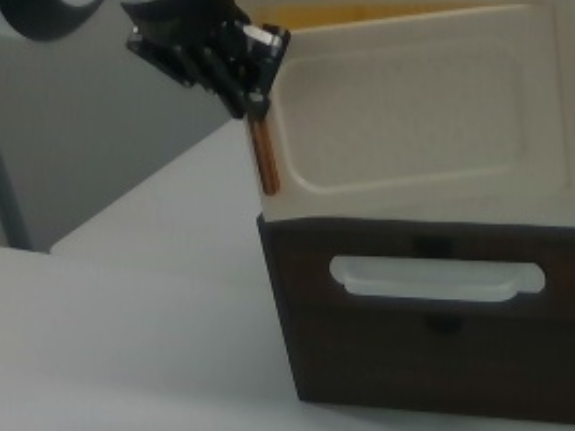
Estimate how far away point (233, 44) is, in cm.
95.3
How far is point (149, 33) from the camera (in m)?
0.923
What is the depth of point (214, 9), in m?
0.916
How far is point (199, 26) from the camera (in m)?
0.917
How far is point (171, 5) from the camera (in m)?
0.892
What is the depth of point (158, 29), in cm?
91.3
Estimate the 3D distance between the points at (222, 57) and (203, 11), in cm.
6.0
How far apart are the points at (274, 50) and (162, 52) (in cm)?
10.5
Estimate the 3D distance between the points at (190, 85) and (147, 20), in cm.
11.8
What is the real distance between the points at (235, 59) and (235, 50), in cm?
1.3
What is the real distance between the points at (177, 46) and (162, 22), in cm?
2.5
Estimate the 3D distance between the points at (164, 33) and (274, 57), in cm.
8.1
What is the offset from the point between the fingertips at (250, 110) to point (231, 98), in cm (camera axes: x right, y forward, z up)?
-1.2, -2.1, 0.6
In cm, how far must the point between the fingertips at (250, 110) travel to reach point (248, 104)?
3.1
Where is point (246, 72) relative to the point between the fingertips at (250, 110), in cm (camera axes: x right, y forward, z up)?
0.4, -4.8, 2.0
